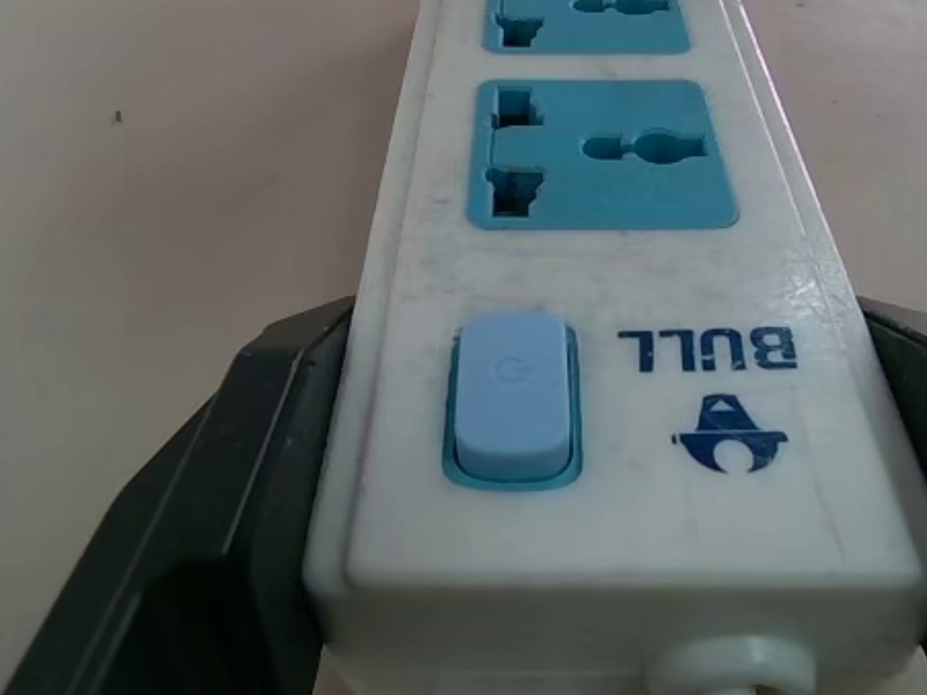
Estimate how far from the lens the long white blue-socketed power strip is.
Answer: 7.3 cm
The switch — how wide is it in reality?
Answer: 1.1 cm
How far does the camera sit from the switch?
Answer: 7.7 cm
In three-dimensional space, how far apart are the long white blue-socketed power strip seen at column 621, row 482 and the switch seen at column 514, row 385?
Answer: 1.3 cm
